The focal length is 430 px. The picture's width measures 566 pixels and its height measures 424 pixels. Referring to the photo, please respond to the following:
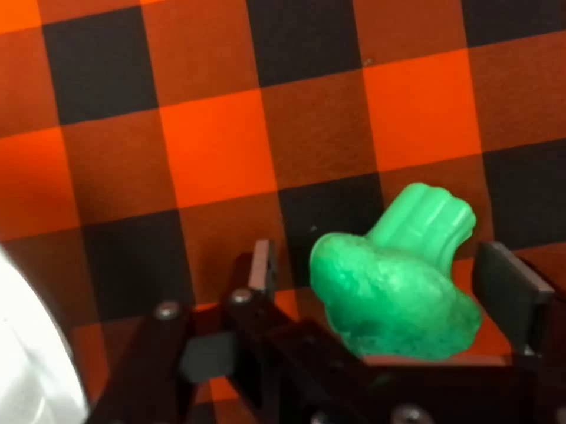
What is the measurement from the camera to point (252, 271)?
13.8 centimetres

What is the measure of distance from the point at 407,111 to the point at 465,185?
0.04 meters

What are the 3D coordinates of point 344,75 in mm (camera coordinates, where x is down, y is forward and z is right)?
(-54, 169, 24)

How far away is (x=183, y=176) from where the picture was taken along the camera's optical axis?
177 millimetres

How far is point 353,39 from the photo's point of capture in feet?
0.55

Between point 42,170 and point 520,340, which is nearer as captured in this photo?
point 520,340

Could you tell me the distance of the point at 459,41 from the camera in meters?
0.17

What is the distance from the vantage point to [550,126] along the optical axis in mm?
166

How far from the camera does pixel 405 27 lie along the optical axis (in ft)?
0.55

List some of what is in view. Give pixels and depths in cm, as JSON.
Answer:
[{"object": "green broccoli", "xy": [395, 297], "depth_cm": 12.7}]

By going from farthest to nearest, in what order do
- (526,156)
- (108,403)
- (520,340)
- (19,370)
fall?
(19,370) → (526,156) → (520,340) → (108,403)

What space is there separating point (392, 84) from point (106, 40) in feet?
0.38

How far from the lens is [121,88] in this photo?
0.17m

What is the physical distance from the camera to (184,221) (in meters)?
0.18

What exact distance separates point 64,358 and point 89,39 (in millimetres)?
128

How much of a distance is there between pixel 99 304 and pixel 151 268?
0.088ft

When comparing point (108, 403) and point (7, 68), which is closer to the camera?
point (108, 403)

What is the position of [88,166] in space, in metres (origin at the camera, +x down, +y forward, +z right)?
(-0.018, 0.178, -0.079)
